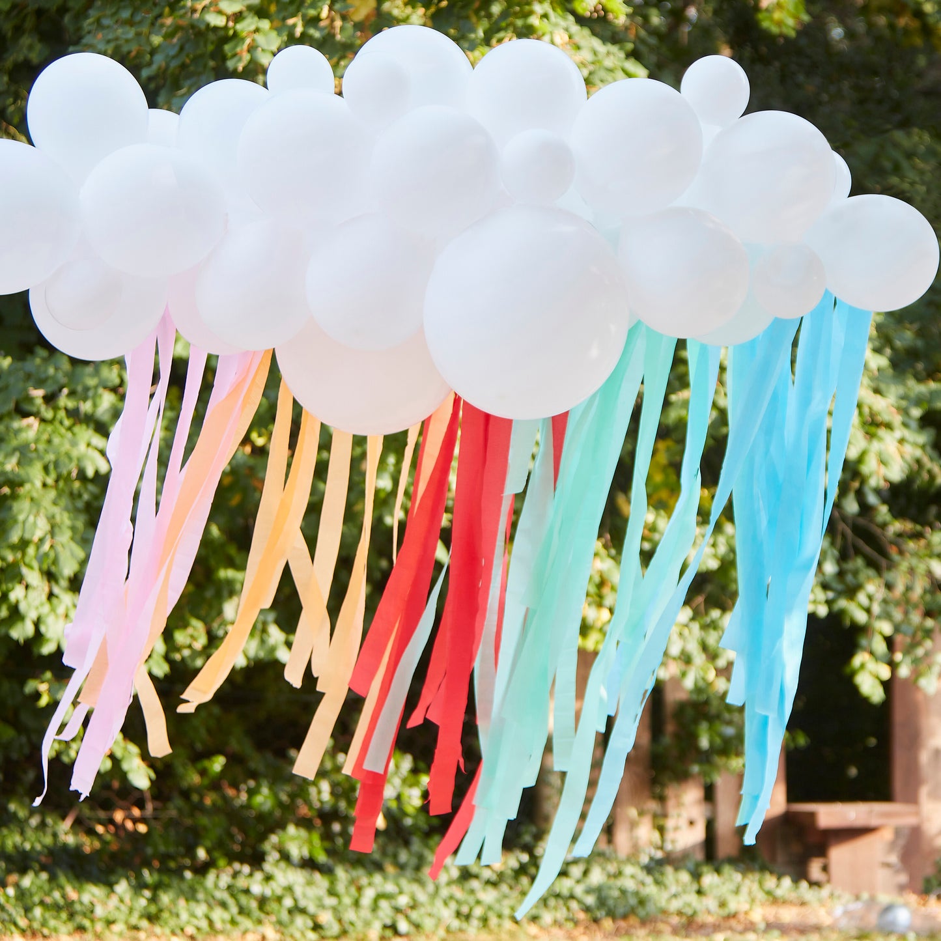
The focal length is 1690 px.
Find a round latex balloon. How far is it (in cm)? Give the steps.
Pixel: (526, 312)
Opposite edges: (498, 414), (554, 209)
Apparent size = sqrt((554 - 498)**2 + (414 - 209)**2) = 213 px
True size ~ 29.0 cm
Distance = focal length * true size / apparent size = 1690 * 29.0 / 213 = 230.1 cm
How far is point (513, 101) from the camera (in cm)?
249.1
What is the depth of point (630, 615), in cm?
281.2
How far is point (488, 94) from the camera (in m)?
2.518
